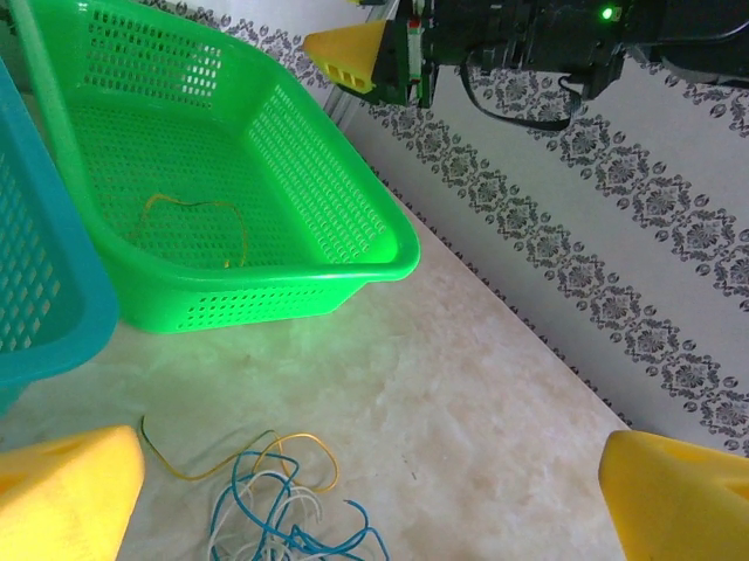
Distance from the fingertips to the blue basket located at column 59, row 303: 18.2 cm.
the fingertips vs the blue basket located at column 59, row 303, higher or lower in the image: Lower.
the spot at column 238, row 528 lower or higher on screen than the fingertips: Lower.
